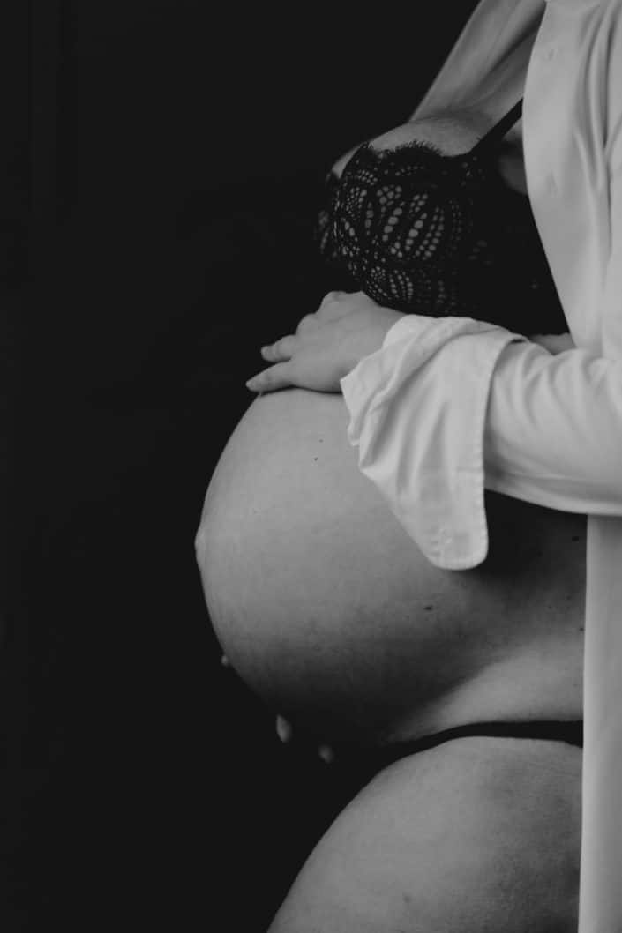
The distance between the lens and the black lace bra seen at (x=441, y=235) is 123.5 centimeters.
